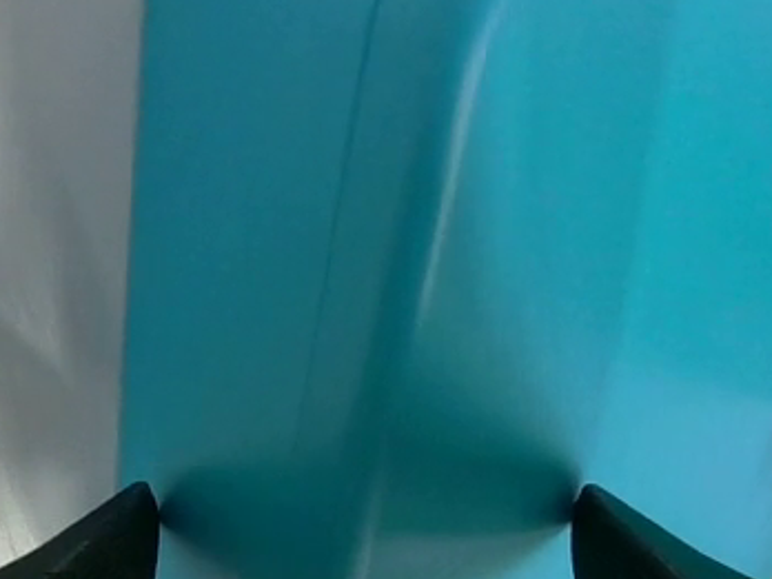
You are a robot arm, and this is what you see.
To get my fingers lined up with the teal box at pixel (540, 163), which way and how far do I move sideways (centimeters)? That's 2.1 centimeters right.
